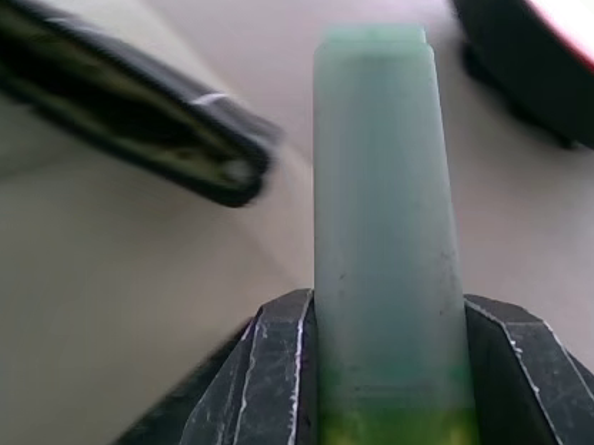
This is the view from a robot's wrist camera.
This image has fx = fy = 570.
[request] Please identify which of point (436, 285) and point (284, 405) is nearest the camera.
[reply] point (284, 405)
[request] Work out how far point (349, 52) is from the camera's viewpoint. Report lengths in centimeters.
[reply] I'd say 10.7 centimetres.
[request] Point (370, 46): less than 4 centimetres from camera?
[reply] No
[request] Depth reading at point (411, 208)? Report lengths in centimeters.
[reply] 9.1 centimetres, roughly.
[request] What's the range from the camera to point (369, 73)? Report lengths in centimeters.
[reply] Its depth is about 10.5 centimetres.
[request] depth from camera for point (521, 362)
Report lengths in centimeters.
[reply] I'd say 6.8 centimetres.
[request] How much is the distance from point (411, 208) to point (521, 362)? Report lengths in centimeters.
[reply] Around 3.2 centimetres.
